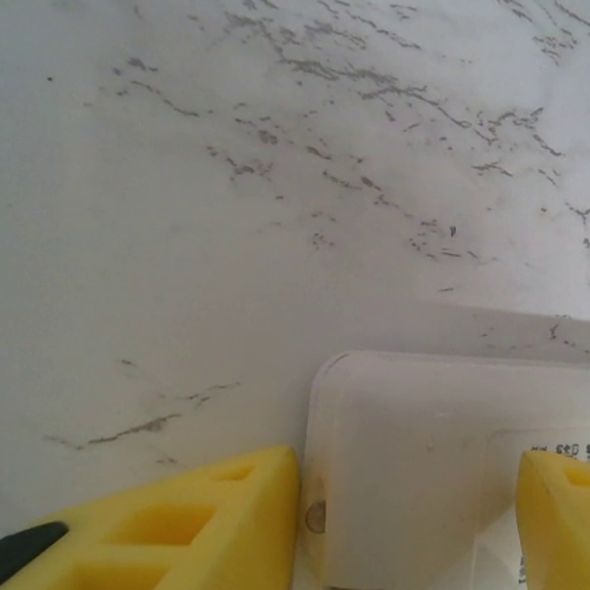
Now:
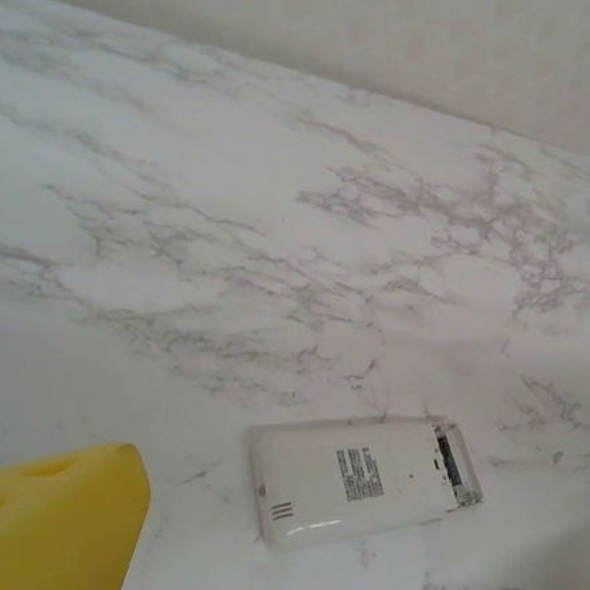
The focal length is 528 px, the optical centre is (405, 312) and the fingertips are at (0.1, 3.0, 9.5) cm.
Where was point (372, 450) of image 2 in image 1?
out of view
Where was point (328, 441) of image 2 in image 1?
[521, 415]
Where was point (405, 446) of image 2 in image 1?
out of view
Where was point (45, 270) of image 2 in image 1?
out of view
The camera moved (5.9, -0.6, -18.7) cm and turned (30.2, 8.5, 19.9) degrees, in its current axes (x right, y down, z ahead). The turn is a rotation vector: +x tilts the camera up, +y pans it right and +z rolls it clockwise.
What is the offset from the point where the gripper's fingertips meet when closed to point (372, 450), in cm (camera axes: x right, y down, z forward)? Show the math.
Match in image 1: out of view, so can't triangulate
Estimated depth ≈ 27.4 cm
Right of the camera = (x - centre x) × depth / focal length = (372 - 405) × 27.4 / 528 = -1.7 cm
Down from the camera = (y - centre y) × depth / focal length = (450 - 312) × 27.4 / 528 = 7.2 cm
From the fingertips = (right, down, depth) - fingertips = (-1.7, 7.2, 27.4) - (0.1, 3.0, 9.5) = (-1.8, 4.2, 17.9) cm
Between the fingers? no
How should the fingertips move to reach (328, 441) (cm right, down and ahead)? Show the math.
Match in image 1: (521, 415)
Lens distortion: small
Corrected for the turn = (521, 415) rotated by (-30.2, -8.5, -19.9) degrees = (551, 708)
Parallax in y = 708 - 441 = 267 px
Pixels from centre = 708 - 312 = 396 px
Depth = (focal length × move down - pixels from centre × move ahead) / parallax = (528 × (-0.6) - 396 × (-18.7)) / 267 = (-316.8 - (-7405.2)) / 267 = 7088.4 / 267 = 26.5 cm
Right of the camera = (x - centre x) × depth / focal length = (328 - 405) × 26.5 / 528 = -3.9 cm
Down from the camera = (y - centre y) × depth / focal length = (441 - 312) × 26.5 / 528 = 6.5 cm
From the fingertips = (right, down, depth) - fingertips = (-3.9, 6.5, 26.5) - (0.1, 3.0, 9.5) = (-4.0, 3.5, 17.0) cm
Between the fingers? no
